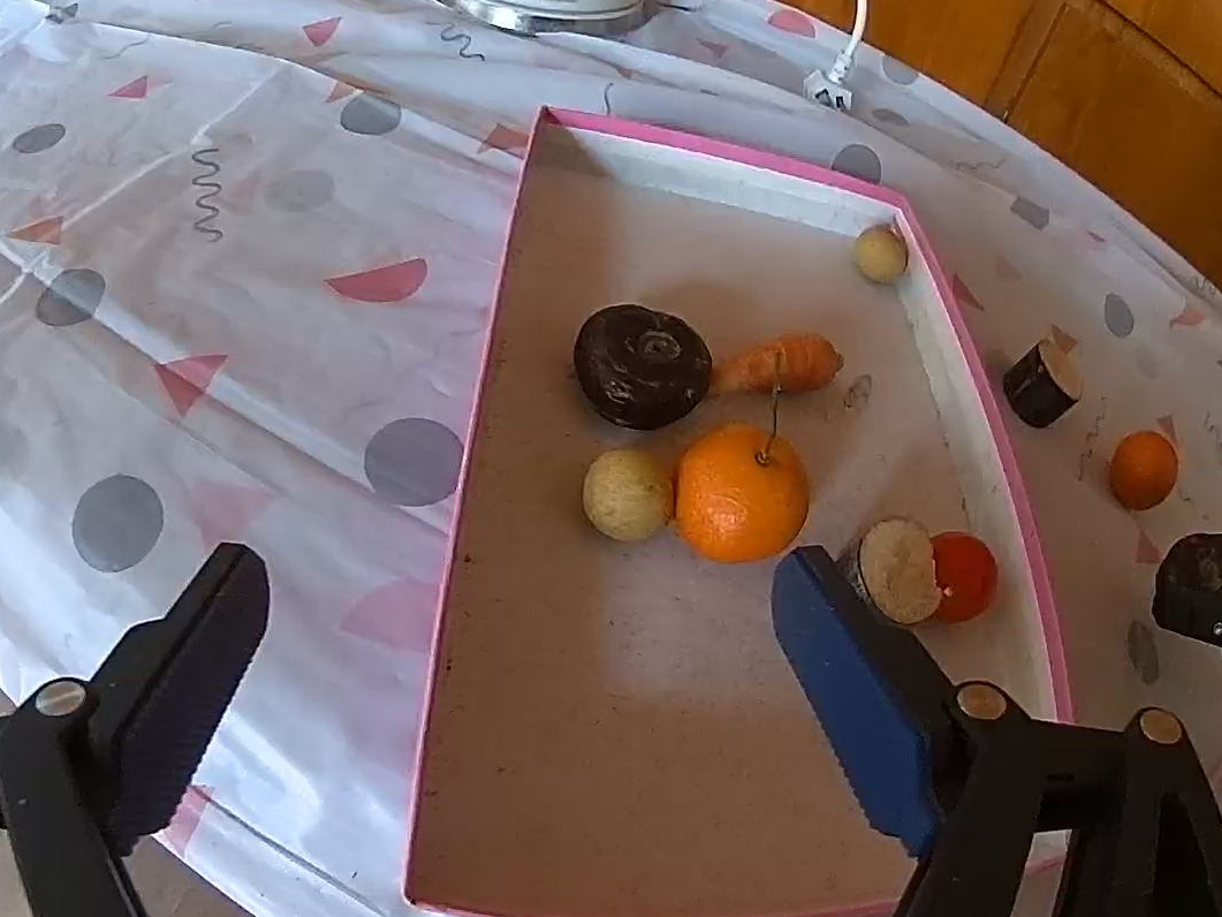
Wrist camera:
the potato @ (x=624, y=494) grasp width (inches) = 1.0
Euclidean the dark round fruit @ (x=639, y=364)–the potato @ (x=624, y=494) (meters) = 0.047
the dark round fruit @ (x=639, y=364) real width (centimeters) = 4.6
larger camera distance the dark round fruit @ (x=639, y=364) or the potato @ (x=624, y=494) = dark round fruit
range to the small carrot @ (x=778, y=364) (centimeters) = 23.8
